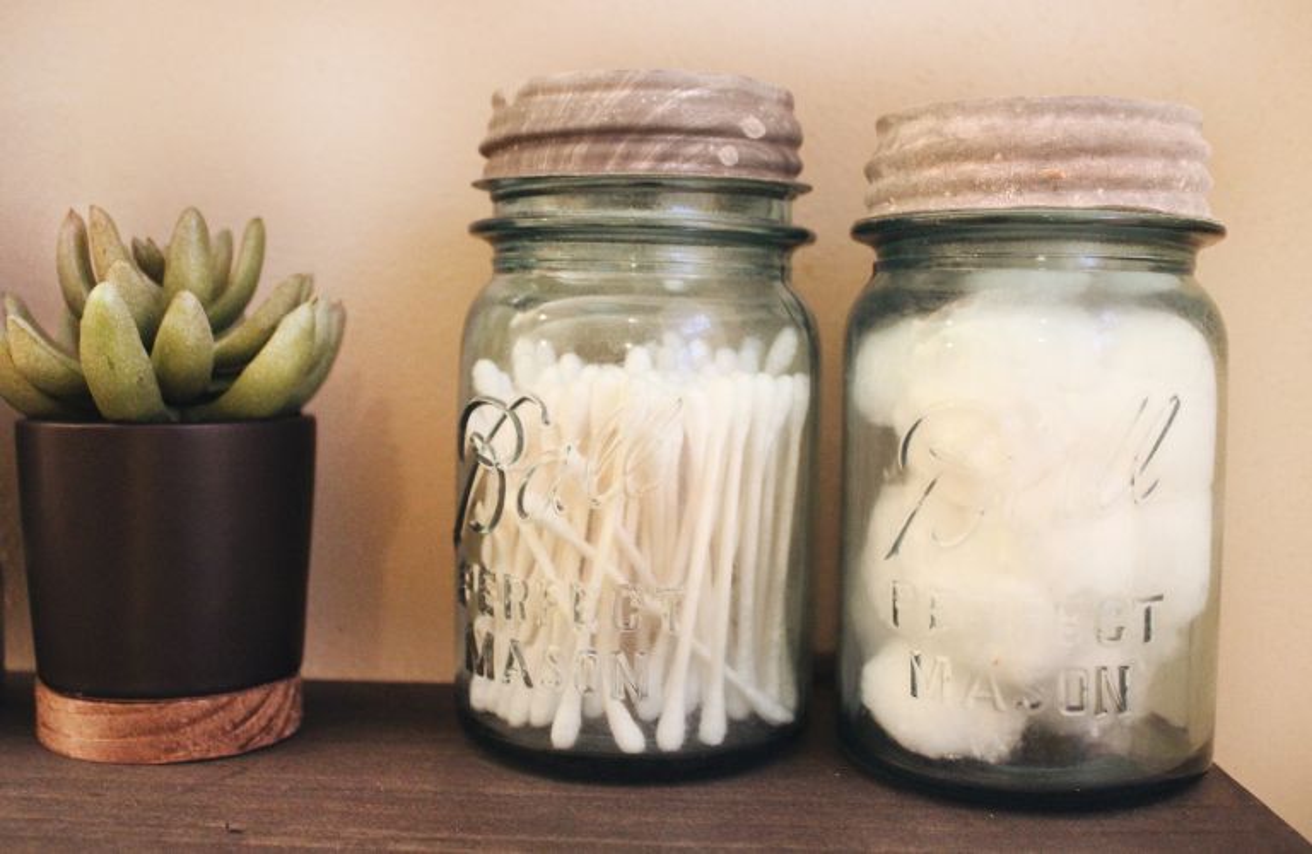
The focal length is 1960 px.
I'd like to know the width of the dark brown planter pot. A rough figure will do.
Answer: 69mm
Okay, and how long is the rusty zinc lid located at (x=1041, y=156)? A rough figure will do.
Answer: 67mm
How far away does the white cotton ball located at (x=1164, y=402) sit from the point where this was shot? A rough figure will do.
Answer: 386mm
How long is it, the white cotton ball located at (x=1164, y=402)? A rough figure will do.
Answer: 36mm
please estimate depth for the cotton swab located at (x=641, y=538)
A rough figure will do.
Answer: 400mm
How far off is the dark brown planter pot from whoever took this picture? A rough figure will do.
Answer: 406mm
